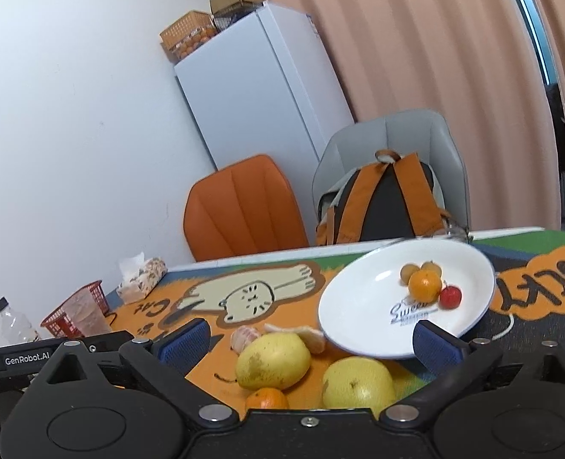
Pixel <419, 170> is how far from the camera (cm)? About 69.8 cm
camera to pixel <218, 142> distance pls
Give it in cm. About 133.3 cm
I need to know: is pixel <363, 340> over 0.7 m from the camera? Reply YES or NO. NO
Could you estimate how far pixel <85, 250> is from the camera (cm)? About 91.3 cm
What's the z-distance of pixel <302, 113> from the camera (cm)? About 111.5 cm
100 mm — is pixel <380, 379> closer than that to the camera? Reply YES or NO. NO
